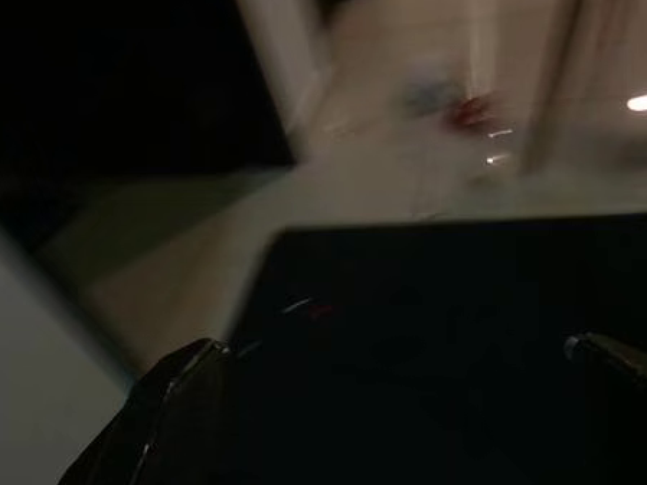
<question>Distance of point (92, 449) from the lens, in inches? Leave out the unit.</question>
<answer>3.3</answer>
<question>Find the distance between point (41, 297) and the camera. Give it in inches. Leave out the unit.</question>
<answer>33.0</answer>
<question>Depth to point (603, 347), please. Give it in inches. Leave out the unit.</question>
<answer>3.8</answer>
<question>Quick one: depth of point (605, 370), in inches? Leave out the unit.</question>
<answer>3.5</answer>
